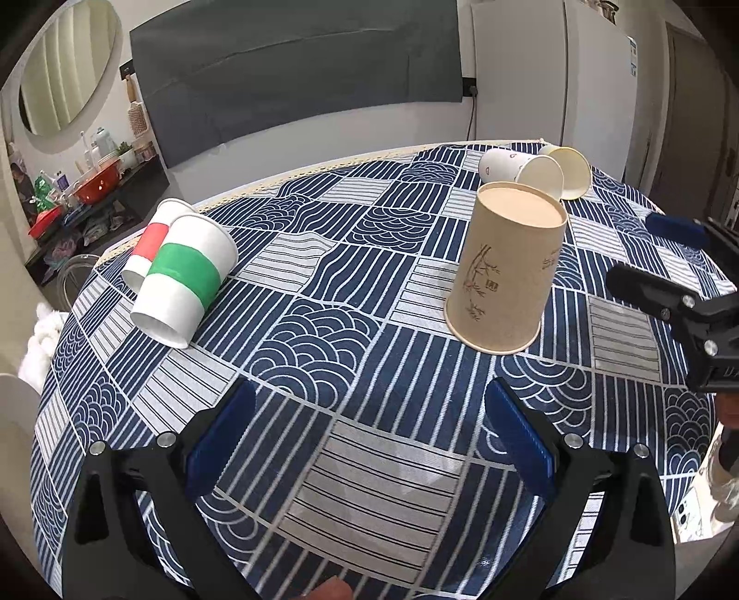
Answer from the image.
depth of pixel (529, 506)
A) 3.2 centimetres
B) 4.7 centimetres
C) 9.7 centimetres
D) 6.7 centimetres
C) 9.7 centimetres
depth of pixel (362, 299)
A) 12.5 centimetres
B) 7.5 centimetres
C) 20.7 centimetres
C) 20.7 centimetres
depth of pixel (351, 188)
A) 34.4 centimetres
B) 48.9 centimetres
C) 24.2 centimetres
A) 34.4 centimetres
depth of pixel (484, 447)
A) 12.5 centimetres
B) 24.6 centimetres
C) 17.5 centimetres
A) 12.5 centimetres
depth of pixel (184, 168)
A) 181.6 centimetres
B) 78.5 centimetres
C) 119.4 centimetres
B) 78.5 centimetres
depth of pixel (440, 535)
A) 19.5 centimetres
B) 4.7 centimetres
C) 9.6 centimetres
C) 9.6 centimetres
